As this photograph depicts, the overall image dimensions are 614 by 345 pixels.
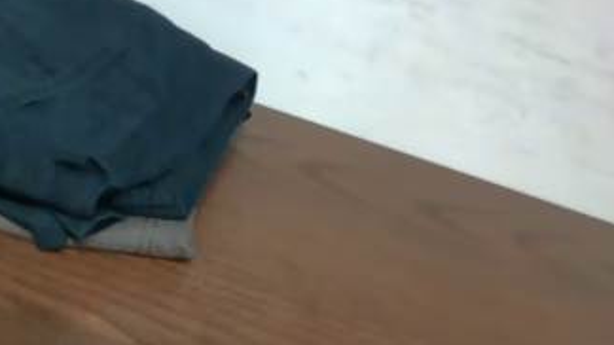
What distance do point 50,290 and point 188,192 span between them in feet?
0.361

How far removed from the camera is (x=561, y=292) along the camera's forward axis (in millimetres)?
510

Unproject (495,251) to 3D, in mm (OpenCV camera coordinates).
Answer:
(159, 67, 529)

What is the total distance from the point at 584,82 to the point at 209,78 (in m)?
0.354

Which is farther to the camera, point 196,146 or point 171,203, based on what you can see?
point 196,146

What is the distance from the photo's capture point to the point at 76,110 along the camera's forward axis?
0.386 meters

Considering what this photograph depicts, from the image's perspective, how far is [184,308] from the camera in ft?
1.111

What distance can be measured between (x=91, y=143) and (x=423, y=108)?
13.67 inches

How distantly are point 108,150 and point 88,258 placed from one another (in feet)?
0.217

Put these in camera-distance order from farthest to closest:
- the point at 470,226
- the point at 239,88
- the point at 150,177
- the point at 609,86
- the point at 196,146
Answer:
the point at 609,86 → the point at 470,226 → the point at 239,88 → the point at 196,146 → the point at 150,177

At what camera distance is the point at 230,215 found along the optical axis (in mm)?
432

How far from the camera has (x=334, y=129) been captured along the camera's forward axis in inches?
24.56

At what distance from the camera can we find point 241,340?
0.333 meters

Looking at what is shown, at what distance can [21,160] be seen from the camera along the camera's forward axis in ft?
1.065

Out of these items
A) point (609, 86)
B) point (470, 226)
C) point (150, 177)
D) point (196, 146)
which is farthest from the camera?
point (609, 86)

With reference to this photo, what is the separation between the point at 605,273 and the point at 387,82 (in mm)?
264

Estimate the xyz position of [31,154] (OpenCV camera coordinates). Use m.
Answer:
(-0.151, -0.010, 0.328)

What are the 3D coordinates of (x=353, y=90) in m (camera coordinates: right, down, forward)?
(0.043, -0.078, 0.601)

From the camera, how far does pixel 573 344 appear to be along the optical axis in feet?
1.475

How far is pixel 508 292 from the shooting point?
480 mm

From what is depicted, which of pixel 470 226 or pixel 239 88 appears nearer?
pixel 239 88

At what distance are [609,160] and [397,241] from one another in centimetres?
28.6

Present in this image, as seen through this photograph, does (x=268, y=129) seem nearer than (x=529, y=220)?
Yes
